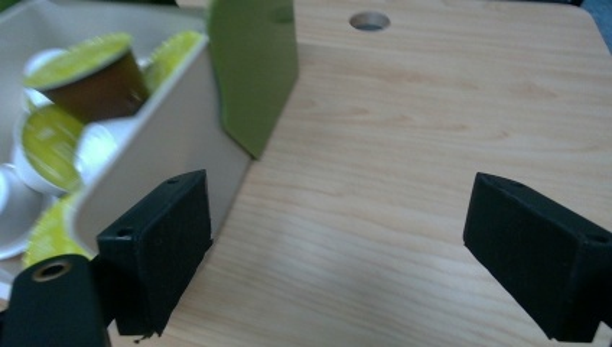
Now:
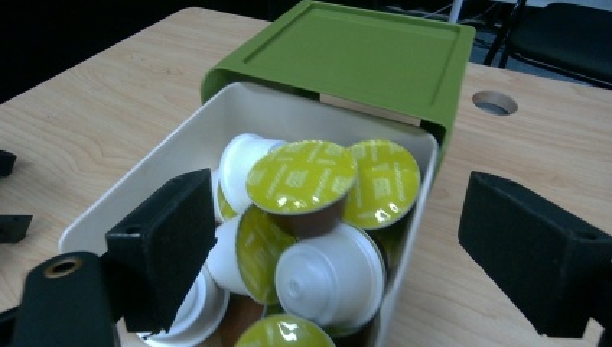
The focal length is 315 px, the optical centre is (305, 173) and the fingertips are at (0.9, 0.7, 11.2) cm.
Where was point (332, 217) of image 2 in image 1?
[119, 99]
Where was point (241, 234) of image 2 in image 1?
[31, 128]
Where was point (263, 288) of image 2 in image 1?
[69, 178]
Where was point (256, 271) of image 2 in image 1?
[59, 163]
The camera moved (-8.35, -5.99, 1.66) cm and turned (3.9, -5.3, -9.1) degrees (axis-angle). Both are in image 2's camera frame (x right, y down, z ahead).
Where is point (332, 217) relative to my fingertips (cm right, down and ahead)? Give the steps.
In image 1: (119, 99)
Lens distortion: small
Corrected for the turn = (119, 99) rotated by (-3.9, 5.3, 9.1) degrees = (170, 100)
Shift in x = 170 - 332 = -162 px
Pixels from centre = 170 - 305 = -135 px
Depth = (focal length * move right - pixels from centre * move ahead) / shift = (315 * (-8.35) - (-135) * 1.66) / (-162) = (-2630.25 - (-224.1)) / (-162) = -2406.15 / (-162) = 14.9 cm
Right of the camera = (x - centre x) * depth / focal length = (332 - 305) * 14.9 / 315 = 1.3 cm
Down from the camera = (y - centre y) * depth / focal length = (217 - 173) * 14.9 / 315 = 2.1 cm
From the fingertips = (right, down, depth) - fingertips = (1.3, 2.1, 14.9) - (0.9, 0.7, 11.2) = (0.4, 1.4, 3.7) cm
Would closing now pinch that exact spot? no
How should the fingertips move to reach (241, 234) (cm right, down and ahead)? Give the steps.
In image 1: (31, 128)
Lens distortion: small
Corrected for the turn = (31, 128) rotated by (-3.9, 5.3, 9.1) degrees = (89, 115)
Shift in x = 89 - 241 = -152 px
Pixels from centre = 89 - 305 = -216 px
Depth = (focal length * move right - pixels from centre * move ahead) / shift = (315 * (-8.35) - (-216) * 1.66) / (-152) = (-2630.25 - (-358.56)) / (-152) = -2271.69 / (-152) = 14.9 cm
Right of the camera = (x - centre x) * depth / focal length = (241 - 305) * 14.9 / 315 = -3.0 cm
Down from the camera = (y - centre y) * depth / focal length = (234 - 173) * 14.9 / 315 = 2.9 cm
From the fingertips = (right, down, depth) - fingertips = (-3.0, 2.9, 14.9) - (0.9, 0.7, 11.2) = (-3.9, 2.2, 3.7) cm
Would closing now pinch that exact spot? no
